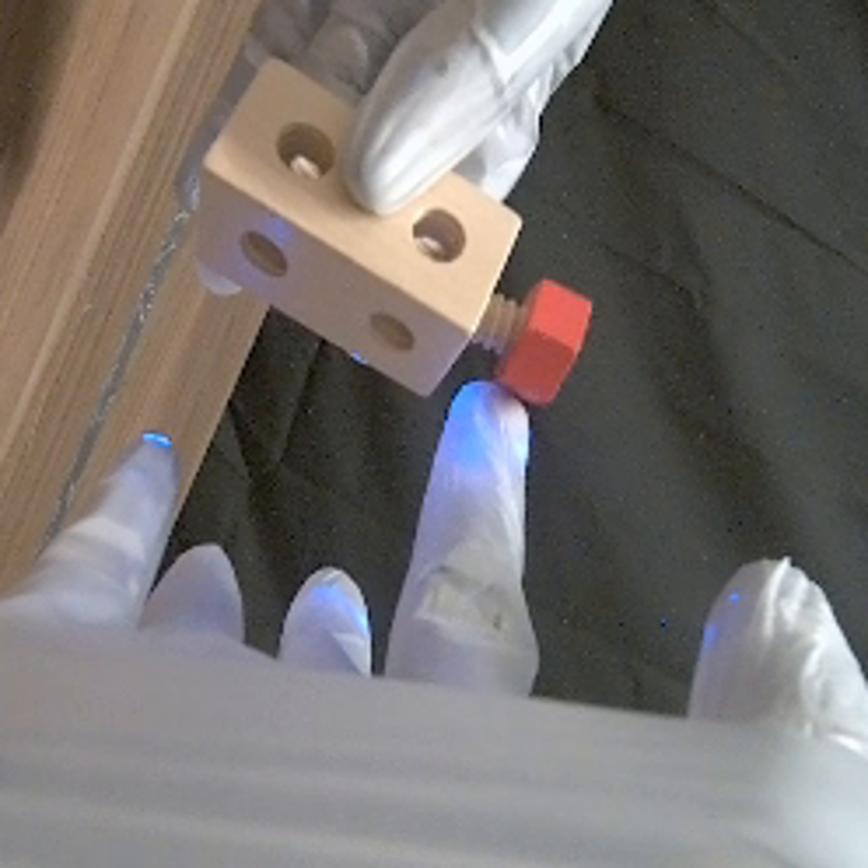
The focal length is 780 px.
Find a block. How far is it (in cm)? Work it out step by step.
Pixel: (379, 278)
Edges: (215, 146), (481, 316)
Size in the image = sqrt((481 - 215)**2 + (316 - 146)**2) = 316 px
Physical size ~ 6.0 cm
Depth = focal length * physical size / size in the image = 780 * 6.0 / 316 = 14.8 cm
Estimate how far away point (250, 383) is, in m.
0.685
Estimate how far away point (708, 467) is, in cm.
69.7
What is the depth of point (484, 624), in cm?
11.8
